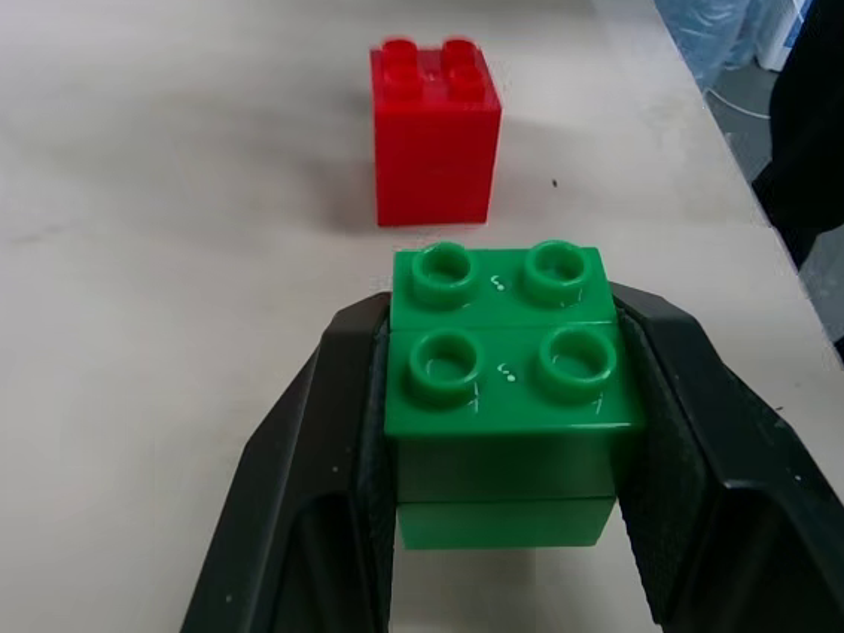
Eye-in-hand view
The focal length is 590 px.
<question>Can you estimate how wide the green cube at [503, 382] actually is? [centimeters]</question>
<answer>3.2 centimeters, roughly.</answer>
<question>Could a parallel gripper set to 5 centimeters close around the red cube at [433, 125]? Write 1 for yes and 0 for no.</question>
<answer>1</answer>
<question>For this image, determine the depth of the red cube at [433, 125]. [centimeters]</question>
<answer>The depth is 14.0 centimeters.</answer>
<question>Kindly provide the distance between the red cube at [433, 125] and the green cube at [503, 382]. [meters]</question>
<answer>About 0.081 meters, straight-line.</answer>
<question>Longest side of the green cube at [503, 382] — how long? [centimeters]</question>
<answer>Roughly 4.8 centimeters at its longest.</answer>
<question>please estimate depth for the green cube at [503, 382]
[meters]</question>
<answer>Depth: 0.076 meters.</answer>
